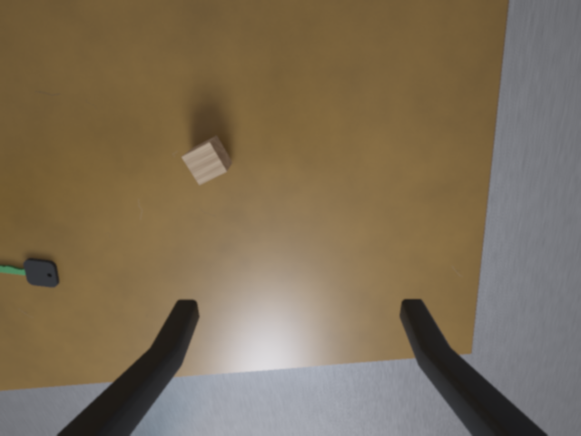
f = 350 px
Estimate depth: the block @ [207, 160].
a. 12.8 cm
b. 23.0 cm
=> b. 23.0 cm
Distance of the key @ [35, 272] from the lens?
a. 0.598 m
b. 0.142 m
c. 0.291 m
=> c. 0.291 m
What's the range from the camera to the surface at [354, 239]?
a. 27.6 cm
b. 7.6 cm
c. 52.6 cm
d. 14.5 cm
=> a. 27.6 cm
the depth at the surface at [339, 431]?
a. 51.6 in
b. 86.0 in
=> a. 51.6 in
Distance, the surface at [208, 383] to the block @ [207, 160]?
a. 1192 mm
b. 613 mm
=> a. 1192 mm
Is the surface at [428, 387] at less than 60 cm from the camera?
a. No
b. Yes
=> a. No
